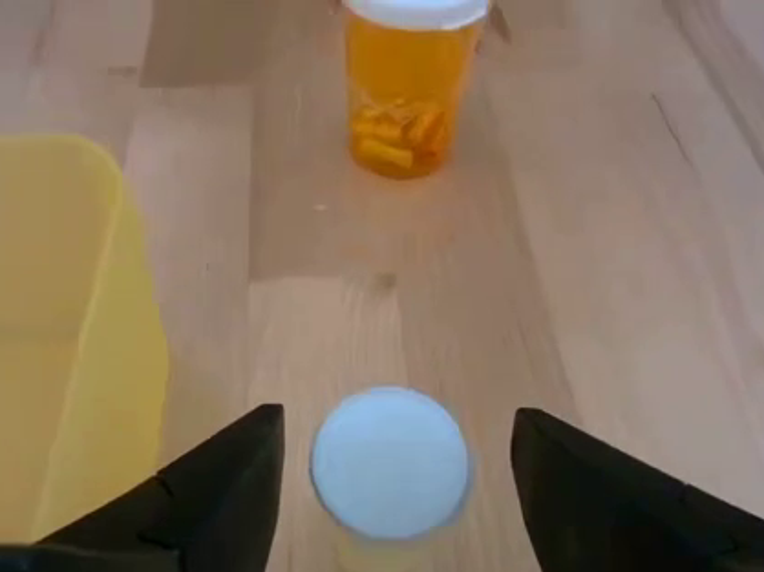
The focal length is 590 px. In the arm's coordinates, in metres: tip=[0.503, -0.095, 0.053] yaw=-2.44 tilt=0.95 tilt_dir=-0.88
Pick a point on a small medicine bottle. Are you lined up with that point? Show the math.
Small medicine bottle: at (386, 470)
Spot straight below the gripper: (401, 438)
Gap right in the image ≈ -0.004 m
Gap up in the image ≈ -0.009 m
Image right, in the arm's axes = (cos(yaw), sin(yaw)) = (cos(-2.44), sin(-2.44)) = (-0.764, -0.645)
Image up, in the arm's axes = (-sin(yaw), cos(yaw)) = (0.645, -0.764)
Move = gap right × image right + gap up × image up = -0.004 × (-0.764, -0.645) + (-0.009) × (0.645, -0.764) = (-0.003, 0.009) m
Goal = tip + move = (0.503, -0.095) + (-0.003, 0.009) = (0.500, -0.086) m
Distance to move = √((-0.003)² + 0.009²) = 0.009 m
Lined up (within 0.02 m)? 0.009 < 0.02, so yes
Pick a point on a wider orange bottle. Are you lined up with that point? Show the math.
Wider orange bottle: at (417, 83)
Spot straight below the gripper: (401, 438)
Gap right in the image ≈ 0.012 m
Gap up in the image ≈ 0.121 m
Image right, in the arm's axes = (cos(yaw), sin(yaw)) = (cos(-2.44), sin(-2.44)) = (-0.764, -0.645)
Image up, in the arm's axes = (-sin(yaw), cos(yaw)) = (0.645, -0.764)
Move = gap right × image right + gap up × image up = 0.012 × (-0.764, -0.645) + 0.121 × (0.645, -0.764) = (0.069, -0.100) m
Goal = tip + move = (0.503, -0.095) + (0.069, -0.100) = (0.572, -0.195) m
Distance to move = √(0.069² + (-0.100)²) = 0.121 m
Lined up (within 0.02 m)? 0.121 ≥ 0.02, so no
